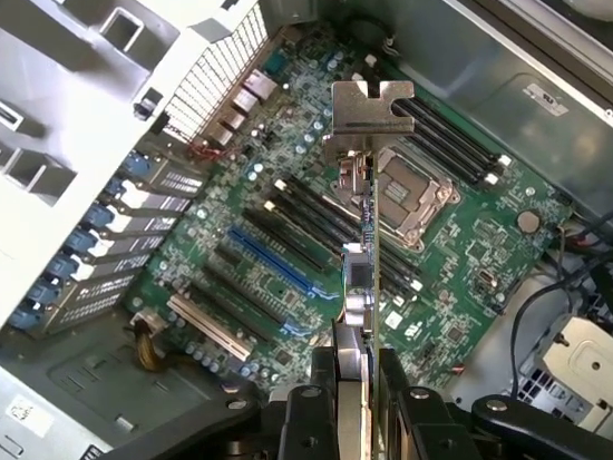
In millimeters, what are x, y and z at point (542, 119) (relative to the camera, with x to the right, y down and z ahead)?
(170, -79, 308)

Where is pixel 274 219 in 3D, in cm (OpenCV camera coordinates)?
(-2.8, -0.9, 39.5)

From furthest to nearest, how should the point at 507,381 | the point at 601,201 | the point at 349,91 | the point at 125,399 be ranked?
the point at 507,381 → the point at 601,201 → the point at 125,399 → the point at 349,91

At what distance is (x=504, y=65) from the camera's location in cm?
26.9

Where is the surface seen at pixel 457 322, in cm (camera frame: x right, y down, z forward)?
(13.7, 8.4, 39.5)

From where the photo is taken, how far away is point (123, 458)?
87 mm

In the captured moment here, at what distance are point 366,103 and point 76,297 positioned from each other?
262 millimetres

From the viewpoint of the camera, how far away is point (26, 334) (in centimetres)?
29.6

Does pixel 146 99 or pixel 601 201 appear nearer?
pixel 146 99

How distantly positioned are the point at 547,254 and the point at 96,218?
1.250 ft

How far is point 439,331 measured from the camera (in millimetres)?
396

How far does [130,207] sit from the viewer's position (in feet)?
0.974

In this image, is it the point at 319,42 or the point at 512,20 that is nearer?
the point at 512,20

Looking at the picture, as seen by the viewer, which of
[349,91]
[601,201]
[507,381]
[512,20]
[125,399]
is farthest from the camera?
[507,381]

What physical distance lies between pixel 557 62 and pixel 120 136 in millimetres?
251

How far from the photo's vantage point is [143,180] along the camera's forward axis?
0.963 ft

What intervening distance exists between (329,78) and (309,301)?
0.661ft

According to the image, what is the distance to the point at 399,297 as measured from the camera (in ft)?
1.238

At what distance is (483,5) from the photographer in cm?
24.3

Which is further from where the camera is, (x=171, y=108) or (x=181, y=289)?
(x=181, y=289)

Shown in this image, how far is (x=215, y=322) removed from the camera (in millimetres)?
400

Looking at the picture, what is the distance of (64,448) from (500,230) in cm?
36.6

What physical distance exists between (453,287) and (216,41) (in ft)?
0.925
